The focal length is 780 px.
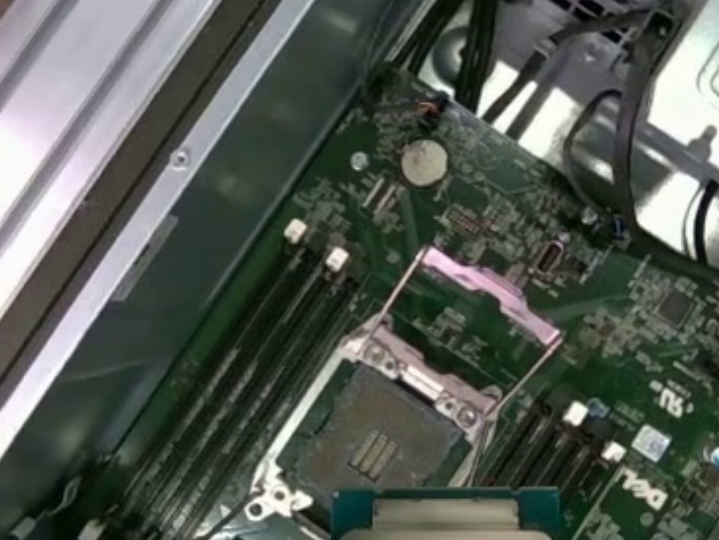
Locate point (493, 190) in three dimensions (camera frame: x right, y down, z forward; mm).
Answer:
(58, -34, 331)

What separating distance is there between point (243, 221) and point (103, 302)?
12.3 cm

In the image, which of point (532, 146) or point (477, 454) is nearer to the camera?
point (477, 454)

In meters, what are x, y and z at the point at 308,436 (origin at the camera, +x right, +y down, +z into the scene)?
(-0.021, 0.070, 0.328)

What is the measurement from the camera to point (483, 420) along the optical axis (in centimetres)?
32.0

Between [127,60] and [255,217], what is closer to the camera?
[255,217]

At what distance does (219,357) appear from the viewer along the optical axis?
0.332m

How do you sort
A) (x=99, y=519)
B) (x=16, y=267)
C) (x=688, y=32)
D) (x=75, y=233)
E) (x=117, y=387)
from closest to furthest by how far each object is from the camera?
1. (x=75, y=233)
2. (x=688, y=32)
3. (x=117, y=387)
4. (x=99, y=519)
5. (x=16, y=267)

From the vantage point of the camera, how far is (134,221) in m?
0.187

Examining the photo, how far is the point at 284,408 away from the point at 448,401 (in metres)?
0.069

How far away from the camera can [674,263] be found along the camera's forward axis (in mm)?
317

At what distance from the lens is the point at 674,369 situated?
323mm

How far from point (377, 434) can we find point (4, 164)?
0.212 meters

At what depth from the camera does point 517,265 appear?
32.9cm

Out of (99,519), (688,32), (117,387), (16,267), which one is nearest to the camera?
(688,32)

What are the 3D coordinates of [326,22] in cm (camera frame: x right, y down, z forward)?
(-1.0, -7.3, 22.9)

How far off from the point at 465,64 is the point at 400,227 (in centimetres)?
8.0

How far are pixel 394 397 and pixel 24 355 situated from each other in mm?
172

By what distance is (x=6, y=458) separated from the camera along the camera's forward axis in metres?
0.191

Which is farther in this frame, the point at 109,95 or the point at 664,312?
the point at 109,95

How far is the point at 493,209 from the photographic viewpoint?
33.1 centimetres

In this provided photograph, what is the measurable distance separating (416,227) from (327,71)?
0.083 meters

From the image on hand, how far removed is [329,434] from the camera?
328 mm
